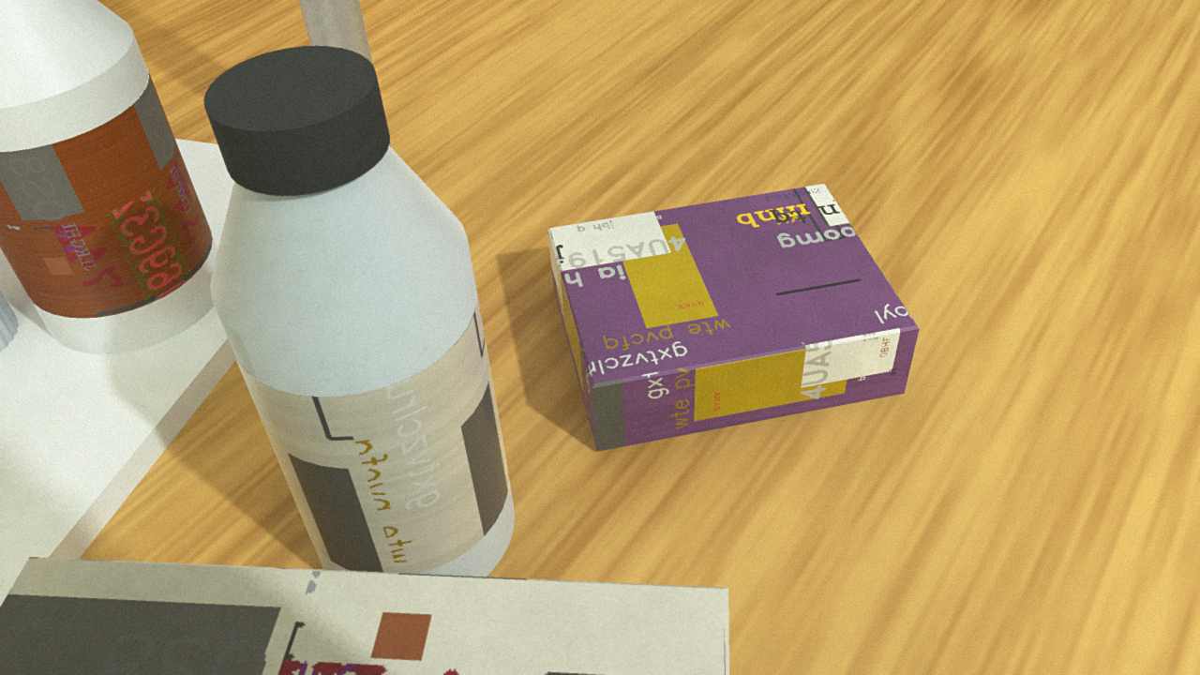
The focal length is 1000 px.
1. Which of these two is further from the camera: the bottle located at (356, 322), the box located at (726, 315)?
The box is deeper.
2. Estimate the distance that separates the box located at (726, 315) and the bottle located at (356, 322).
I'd say 12.4 cm.
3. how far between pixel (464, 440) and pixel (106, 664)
My estimate is 8.2 cm.
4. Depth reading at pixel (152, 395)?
The depth is 29.2 cm.
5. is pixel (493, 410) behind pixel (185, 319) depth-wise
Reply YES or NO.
NO
